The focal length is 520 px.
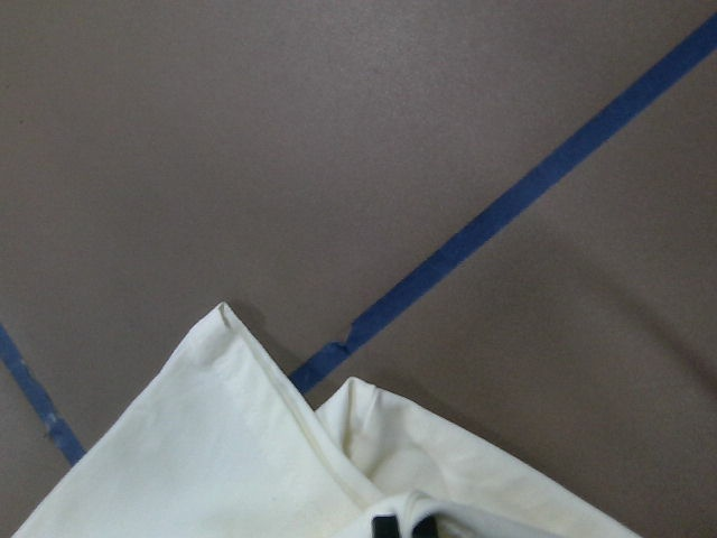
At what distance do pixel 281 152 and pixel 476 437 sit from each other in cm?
14.0

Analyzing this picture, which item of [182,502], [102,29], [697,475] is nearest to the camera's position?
[697,475]

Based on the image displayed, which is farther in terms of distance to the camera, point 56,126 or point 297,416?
point 56,126

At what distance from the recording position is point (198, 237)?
0.753ft

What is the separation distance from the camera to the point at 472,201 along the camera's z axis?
0.204 m

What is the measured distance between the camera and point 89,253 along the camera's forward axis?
241 millimetres

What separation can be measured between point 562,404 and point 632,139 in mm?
101

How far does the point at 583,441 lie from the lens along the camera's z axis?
0.617ft

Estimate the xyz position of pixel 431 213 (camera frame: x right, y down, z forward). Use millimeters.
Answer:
(29, -22, 207)

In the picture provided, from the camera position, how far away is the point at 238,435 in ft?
0.698

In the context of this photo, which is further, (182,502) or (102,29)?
(102,29)

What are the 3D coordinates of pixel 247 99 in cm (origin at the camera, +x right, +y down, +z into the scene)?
(-5.0, -7.4, 22.9)

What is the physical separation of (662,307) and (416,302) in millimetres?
89

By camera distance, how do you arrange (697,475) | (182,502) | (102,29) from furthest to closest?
(102,29) > (182,502) > (697,475)

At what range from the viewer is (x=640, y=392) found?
7.29 inches

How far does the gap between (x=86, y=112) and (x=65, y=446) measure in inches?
6.17

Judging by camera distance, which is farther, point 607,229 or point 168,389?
point 168,389

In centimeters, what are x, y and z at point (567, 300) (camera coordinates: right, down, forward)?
(7.7, 1.2, 19.3)

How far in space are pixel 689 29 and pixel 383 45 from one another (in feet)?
0.377

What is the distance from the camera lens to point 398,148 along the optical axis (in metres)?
0.212

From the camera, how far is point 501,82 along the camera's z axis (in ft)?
0.671

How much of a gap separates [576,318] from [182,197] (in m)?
0.173

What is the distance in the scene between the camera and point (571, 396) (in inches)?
7.49
